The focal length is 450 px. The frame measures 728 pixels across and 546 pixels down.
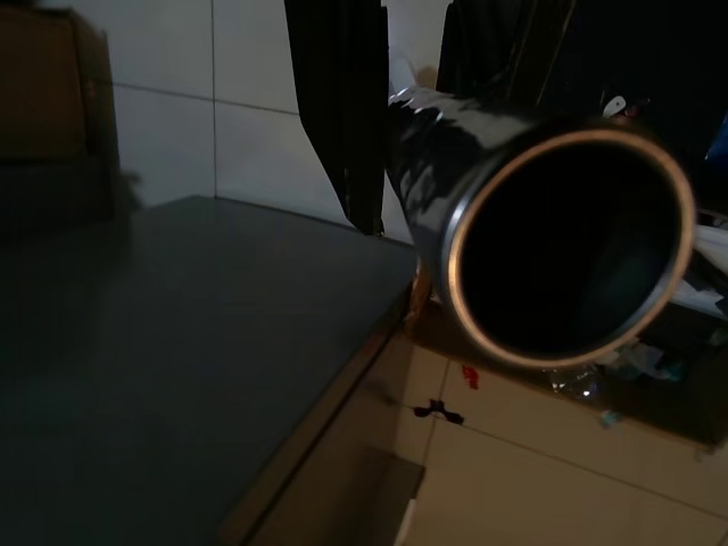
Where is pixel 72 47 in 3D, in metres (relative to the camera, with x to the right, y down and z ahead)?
(-0.551, -0.445, 0.857)

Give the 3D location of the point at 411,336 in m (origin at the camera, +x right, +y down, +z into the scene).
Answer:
(0.070, 0.078, 0.636)

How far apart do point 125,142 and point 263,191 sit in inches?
13.05

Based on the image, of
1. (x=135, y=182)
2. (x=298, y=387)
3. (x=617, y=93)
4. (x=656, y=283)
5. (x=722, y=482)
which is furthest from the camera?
(x=135, y=182)

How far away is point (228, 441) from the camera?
30.8 cm

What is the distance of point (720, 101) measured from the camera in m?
0.534

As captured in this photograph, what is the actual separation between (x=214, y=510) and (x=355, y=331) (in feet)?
0.764

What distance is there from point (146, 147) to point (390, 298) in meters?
0.657

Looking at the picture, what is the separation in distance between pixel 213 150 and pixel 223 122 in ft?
0.193

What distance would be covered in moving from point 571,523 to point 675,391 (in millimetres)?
365

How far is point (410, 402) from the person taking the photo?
2.816 ft

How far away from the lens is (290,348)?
421 mm

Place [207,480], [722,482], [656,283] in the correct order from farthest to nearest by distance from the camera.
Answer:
[722,482] > [207,480] > [656,283]

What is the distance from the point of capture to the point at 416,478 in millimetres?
882

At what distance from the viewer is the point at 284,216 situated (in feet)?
2.645

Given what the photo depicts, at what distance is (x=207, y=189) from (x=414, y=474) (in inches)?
27.32

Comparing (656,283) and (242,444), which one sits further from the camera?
(242,444)

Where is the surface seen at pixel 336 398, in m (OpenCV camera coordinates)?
(-0.023, 0.107, 0.408)

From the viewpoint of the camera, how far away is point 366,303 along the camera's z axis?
523 millimetres

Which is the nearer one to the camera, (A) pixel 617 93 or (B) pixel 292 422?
(B) pixel 292 422

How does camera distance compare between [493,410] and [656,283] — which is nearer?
[656,283]

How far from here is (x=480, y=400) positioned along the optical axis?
80.7 cm

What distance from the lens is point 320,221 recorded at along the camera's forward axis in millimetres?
800
